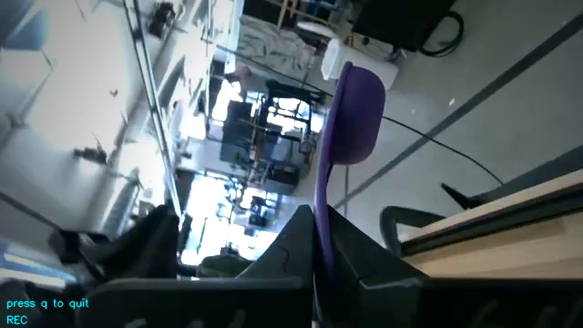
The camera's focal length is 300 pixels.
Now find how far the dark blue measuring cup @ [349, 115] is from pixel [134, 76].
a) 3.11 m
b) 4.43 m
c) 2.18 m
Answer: b) 4.43 m
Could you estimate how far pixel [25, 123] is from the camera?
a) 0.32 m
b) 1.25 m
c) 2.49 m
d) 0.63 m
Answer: c) 2.49 m
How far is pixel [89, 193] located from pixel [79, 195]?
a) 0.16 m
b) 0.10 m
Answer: a) 0.16 m
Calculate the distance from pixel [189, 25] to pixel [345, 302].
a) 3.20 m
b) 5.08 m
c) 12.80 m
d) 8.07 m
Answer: b) 5.08 m
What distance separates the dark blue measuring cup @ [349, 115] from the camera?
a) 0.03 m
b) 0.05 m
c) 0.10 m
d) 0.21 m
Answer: c) 0.10 m
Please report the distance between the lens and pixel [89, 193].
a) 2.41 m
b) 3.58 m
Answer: b) 3.58 m
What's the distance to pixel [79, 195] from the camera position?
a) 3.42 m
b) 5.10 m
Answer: a) 3.42 m
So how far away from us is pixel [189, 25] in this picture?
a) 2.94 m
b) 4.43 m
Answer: b) 4.43 m
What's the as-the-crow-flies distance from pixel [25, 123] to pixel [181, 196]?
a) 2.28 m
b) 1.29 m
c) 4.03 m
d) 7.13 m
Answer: a) 2.28 m
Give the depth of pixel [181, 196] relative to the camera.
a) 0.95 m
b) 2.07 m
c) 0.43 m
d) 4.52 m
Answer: d) 4.52 m
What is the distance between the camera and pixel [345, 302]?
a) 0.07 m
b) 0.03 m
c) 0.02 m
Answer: a) 0.07 m
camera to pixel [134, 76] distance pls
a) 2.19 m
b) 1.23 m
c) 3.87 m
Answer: c) 3.87 m
